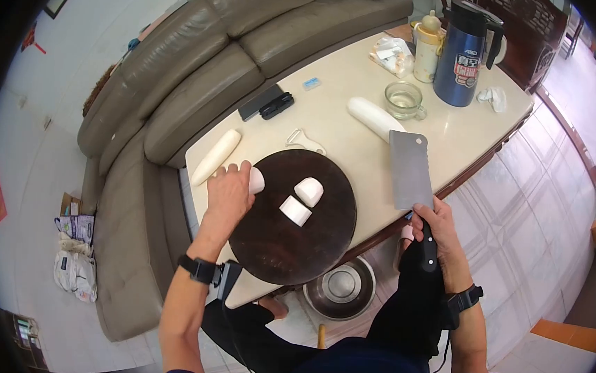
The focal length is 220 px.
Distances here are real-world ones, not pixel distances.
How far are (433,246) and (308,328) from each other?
2.481ft

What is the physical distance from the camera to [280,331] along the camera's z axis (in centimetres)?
85.0

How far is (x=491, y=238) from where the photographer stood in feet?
2.211

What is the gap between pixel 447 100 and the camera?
473mm

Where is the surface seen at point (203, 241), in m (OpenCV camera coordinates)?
(-0.148, 0.082, 0.303)

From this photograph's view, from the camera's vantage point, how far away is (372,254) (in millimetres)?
856

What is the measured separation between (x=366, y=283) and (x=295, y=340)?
428mm

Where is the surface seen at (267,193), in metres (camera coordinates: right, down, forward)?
(-0.069, 0.015, 0.494)

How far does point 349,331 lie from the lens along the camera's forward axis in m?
0.765

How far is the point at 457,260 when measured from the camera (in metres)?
0.273

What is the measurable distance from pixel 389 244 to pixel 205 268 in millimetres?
765

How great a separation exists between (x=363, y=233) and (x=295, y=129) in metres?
0.336

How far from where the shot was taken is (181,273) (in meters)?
0.281

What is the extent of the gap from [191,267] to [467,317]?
0.473 metres

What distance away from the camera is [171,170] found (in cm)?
139.2

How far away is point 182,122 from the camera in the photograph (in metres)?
1.065

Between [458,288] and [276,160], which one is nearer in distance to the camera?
[458,288]

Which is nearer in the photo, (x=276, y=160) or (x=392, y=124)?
(x=392, y=124)

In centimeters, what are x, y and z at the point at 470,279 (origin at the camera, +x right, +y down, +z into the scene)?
(30.3, 16.0, 26.1)

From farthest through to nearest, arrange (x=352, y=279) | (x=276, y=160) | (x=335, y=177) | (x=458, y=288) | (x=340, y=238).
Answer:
(x=352, y=279), (x=276, y=160), (x=335, y=177), (x=340, y=238), (x=458, y=288)

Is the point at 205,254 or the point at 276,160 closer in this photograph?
the point at 205,254

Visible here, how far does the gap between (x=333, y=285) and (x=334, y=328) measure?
399 millimetres

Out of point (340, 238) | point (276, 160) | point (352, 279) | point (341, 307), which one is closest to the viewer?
point (340, 238)
